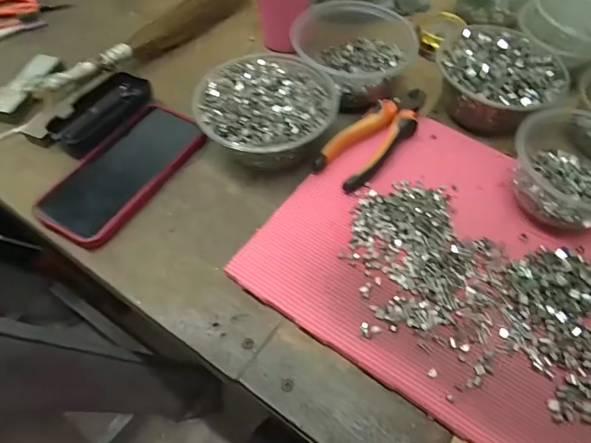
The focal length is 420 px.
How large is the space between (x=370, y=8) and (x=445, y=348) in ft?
1.353

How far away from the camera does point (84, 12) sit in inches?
23.25

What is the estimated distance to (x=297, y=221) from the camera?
37.9 cm

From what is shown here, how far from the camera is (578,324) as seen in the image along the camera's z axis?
314 millimetres

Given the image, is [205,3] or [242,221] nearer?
[242,221]

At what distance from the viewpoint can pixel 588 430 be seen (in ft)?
0.902

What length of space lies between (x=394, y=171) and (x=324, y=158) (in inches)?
2.81

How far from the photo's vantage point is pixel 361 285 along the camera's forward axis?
1.121 ft

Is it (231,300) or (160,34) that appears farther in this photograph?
(160,34)

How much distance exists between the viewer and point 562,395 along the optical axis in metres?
0.288

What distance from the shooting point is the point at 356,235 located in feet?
1.206

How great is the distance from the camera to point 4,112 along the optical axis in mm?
479

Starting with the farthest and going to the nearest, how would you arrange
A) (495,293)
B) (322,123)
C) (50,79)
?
(50,79) → (322,123) → (495,293)

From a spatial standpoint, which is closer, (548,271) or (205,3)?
(548,271)

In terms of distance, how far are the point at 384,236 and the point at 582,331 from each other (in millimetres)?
173

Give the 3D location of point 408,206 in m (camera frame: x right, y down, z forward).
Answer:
(0.105, -0.014, 0.374)

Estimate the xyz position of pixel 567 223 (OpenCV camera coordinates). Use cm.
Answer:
(23.5, 0.2, 33.8)

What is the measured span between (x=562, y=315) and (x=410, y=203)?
0.508ft

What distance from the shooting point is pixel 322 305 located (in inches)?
13.27

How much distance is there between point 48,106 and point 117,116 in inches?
2.65

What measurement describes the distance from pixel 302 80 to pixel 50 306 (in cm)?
87.0

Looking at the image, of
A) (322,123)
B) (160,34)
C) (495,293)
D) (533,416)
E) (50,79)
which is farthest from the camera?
(160,34)

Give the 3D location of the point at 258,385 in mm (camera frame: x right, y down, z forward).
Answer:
(-27, 124, 318)
